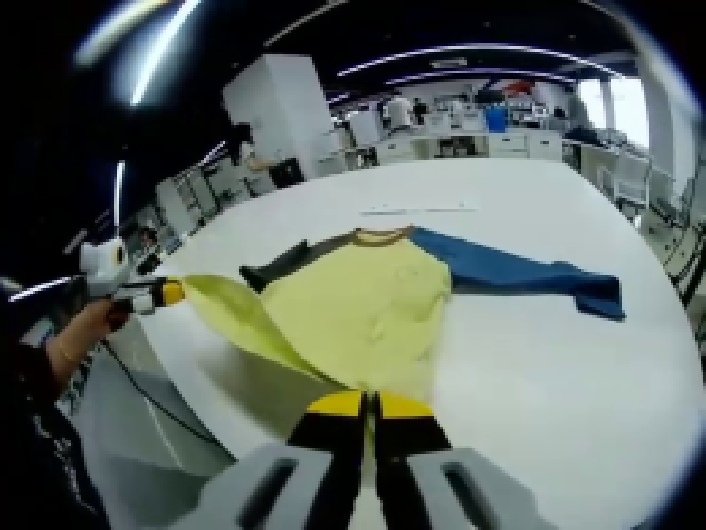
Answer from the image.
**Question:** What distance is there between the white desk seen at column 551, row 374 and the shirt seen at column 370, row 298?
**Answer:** 249 millimeters

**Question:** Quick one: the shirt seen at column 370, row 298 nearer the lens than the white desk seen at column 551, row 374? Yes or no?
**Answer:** No

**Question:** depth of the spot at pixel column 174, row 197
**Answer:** 4072 millimeters

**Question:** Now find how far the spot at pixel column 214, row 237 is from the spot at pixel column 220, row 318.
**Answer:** 1056 millimeters

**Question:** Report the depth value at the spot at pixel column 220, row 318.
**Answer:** 213 millimeters

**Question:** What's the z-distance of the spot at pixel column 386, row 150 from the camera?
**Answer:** 2123 millimeters

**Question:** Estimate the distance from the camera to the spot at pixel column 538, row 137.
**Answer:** 1372 millimeters

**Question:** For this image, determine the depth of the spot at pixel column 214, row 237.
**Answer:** 1011 millimeters

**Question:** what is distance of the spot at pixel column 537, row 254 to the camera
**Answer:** 298 millimeters

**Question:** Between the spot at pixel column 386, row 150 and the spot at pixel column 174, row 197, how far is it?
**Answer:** 5451 millimeters

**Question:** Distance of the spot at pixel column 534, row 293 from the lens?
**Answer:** 248 millimeters

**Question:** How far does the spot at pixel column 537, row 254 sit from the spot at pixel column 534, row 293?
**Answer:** 95 millimeters

